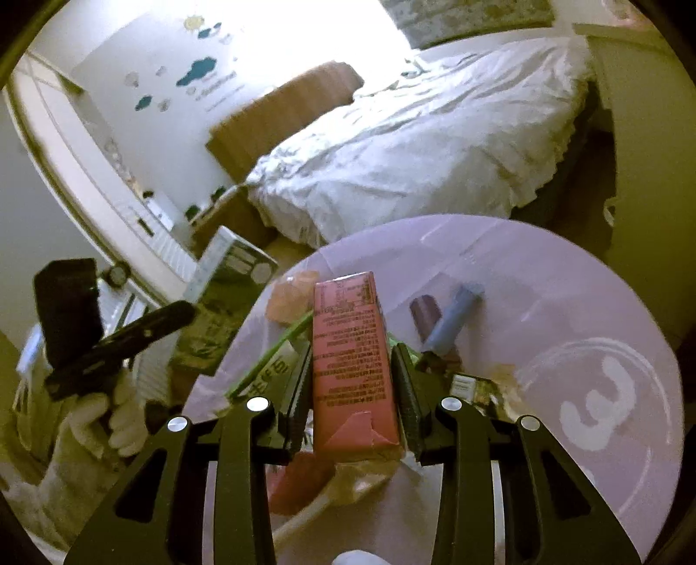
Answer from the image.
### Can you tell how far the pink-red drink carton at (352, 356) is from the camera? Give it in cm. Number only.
10.6

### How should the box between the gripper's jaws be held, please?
Gently, without crushing its sides.

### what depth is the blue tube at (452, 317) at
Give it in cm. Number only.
19.8

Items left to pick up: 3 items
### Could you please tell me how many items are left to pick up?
3 items

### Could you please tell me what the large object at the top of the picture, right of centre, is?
It is a bed with rumpled white bedding.

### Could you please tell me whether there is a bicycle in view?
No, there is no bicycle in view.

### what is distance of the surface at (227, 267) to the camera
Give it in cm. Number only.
16.8

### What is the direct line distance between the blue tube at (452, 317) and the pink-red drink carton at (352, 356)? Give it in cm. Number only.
12.1

